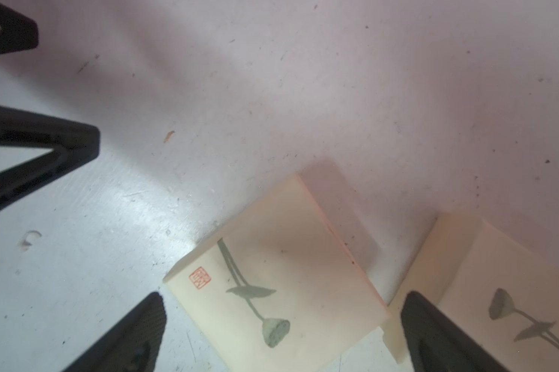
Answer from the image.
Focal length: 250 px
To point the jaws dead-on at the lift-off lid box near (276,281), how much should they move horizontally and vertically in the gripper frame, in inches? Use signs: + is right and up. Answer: -0.2, -0.9
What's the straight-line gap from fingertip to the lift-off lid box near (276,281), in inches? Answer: 1.5
